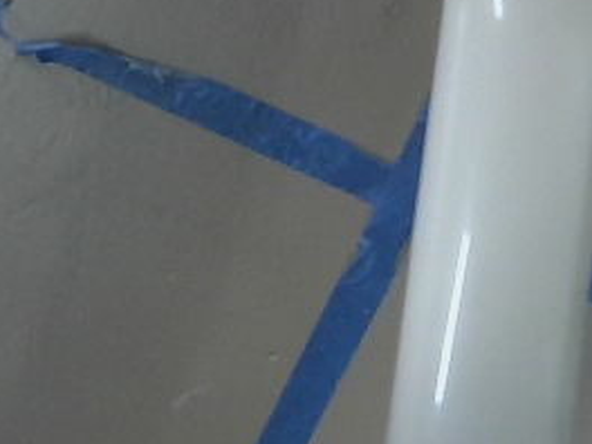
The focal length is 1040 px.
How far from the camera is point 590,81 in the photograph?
126mm

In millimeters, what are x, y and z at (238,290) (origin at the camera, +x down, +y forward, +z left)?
(14, 214, 11)

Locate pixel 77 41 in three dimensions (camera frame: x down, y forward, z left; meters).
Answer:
(-0.034, 0.199, 0.041)

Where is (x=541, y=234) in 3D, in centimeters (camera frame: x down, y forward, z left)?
(0.2, 13.0, -3.1)

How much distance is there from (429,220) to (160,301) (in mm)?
97

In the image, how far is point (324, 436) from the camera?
0.225 m

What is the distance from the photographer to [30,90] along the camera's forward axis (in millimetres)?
204

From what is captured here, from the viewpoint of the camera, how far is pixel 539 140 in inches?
5.02

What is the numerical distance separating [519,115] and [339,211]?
80 millimetres

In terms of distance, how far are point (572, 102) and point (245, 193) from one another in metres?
0.091

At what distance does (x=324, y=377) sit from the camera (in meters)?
0.219

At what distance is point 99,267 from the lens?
0.218 meters

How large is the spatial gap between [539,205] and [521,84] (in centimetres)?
1.6

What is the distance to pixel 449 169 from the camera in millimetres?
131

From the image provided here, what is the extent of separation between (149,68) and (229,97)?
0.016 metres

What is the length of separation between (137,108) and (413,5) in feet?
0.187

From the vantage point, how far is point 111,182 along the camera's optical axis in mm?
209

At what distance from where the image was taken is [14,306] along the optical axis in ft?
0.737
